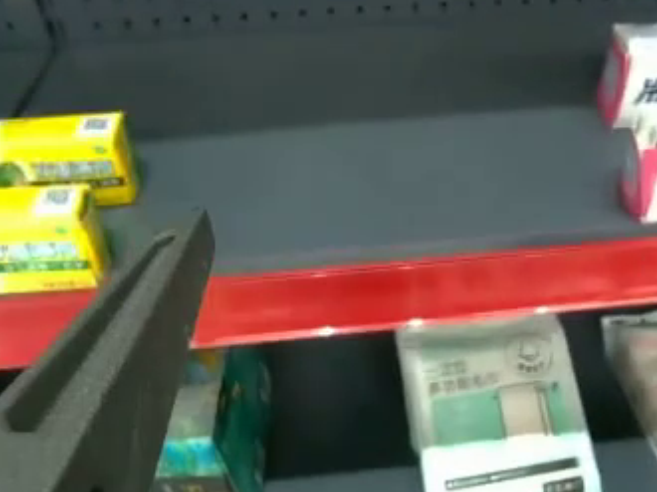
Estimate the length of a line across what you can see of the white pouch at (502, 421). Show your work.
True size: about 17.8 cm
Endpoints: (411, 440), (583, 406)
Size in the image = sqrt((583 - 411)^2 + (440 - 406)^2) = 175 px
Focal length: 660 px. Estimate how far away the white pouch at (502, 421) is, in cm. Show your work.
Distance from the camera = focal length * true size / size in the image = 660 * 17.8 / 175 = 67.1 cm
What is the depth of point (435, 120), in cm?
45.5
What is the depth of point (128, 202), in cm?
38.8
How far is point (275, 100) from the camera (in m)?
0.474
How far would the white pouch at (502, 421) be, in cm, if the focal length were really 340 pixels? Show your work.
Distance from the camera = focal length * true size / size in the image = 340 * 17.8 / 175 = 34.6 cm
